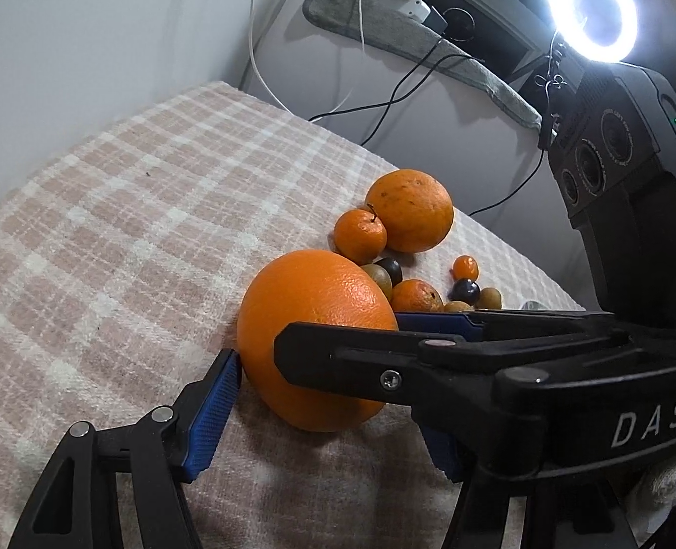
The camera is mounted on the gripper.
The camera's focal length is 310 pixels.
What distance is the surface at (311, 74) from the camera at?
0.419 m
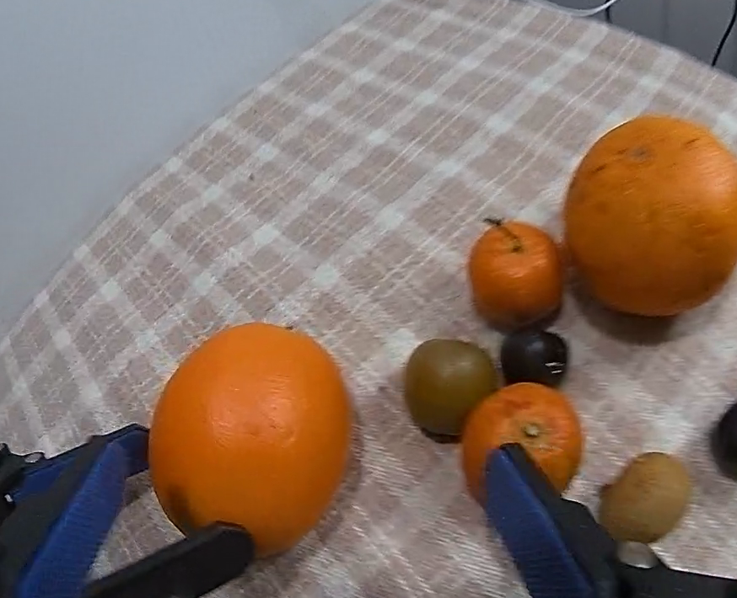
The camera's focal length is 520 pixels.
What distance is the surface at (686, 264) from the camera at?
0.139 m
